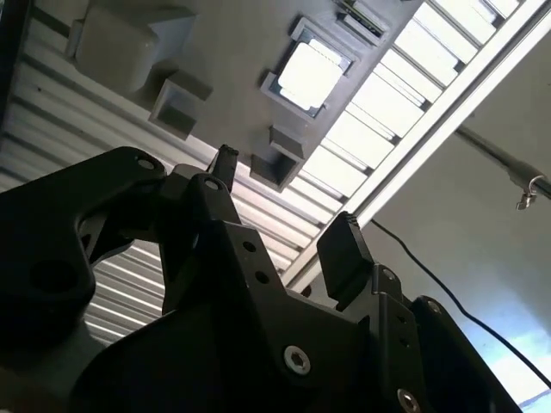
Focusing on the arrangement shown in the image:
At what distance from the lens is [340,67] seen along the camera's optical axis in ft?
0.91

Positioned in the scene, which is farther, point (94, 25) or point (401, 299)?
point (94, 25)

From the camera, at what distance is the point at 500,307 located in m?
1.64

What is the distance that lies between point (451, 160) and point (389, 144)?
3.417 feet

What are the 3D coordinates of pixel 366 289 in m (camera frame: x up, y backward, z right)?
(-0.027, -0.108, 0.029)

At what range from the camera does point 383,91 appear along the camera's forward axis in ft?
0.99

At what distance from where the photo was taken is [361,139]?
0.33 m

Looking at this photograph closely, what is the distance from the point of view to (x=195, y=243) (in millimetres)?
93

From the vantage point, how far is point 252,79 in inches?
11.45

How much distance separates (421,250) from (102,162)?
1.53m

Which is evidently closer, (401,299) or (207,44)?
(401,299)

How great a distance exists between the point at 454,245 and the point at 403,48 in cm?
135.2

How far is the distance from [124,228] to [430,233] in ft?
4.84

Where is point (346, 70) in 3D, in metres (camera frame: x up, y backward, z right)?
(0.111, -0.280, 0.059)

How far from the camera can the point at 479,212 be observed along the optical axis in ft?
4.41

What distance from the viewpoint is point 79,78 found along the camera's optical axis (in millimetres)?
294

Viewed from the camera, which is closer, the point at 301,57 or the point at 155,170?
the point at 155,170

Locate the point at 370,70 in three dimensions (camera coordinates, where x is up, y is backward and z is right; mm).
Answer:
(115, -286, 81)

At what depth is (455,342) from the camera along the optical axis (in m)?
0.09

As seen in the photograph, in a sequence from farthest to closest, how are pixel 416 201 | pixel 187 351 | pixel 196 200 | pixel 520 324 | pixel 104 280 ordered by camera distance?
pixel 520 324 → pixel 416 201 → pixel 104 280 → pixel 196 200 → pixel 187 351

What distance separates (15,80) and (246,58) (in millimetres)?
197

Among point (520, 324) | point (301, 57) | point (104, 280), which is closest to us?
point (301, 57)

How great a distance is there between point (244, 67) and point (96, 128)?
0.15 meters
